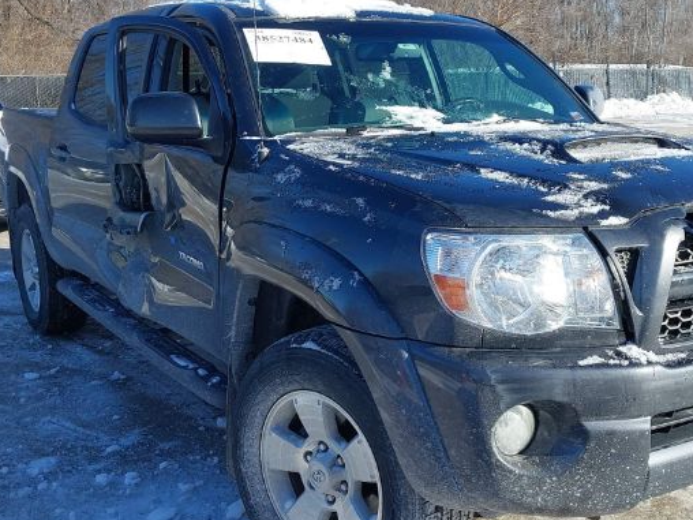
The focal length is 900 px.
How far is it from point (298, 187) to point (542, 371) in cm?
99

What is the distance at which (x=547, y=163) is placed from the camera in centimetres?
279

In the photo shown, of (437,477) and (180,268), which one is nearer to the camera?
(437,477)

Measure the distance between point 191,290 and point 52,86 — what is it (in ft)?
74.9

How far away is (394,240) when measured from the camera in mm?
2406

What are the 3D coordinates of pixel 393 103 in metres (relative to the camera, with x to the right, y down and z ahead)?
(0.19, -0.64, 3.62)

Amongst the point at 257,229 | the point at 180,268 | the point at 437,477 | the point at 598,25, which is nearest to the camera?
the point at 437,477

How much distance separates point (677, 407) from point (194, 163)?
1.95 metres

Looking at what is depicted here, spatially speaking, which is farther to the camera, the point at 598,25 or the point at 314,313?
the point at 598,25

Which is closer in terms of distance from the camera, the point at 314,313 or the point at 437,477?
the point at 437,477

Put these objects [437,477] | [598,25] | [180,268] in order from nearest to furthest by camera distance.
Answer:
[437,477] → [180,268] → [598,25]

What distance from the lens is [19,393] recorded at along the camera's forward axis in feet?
15.7

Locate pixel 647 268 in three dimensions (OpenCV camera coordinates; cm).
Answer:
(79, 2, 233)

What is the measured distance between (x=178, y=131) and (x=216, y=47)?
1.76 feet

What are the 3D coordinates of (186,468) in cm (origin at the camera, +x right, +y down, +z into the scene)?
(-66, 87, 379)

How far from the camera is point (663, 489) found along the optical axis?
7.74ft

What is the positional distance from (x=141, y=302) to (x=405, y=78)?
148cm

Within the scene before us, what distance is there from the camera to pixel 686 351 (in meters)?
2.40

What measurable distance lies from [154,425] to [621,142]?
98.1 inches

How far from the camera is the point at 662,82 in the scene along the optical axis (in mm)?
40947

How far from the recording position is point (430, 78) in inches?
150

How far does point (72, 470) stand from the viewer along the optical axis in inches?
151

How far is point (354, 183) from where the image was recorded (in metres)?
2.64
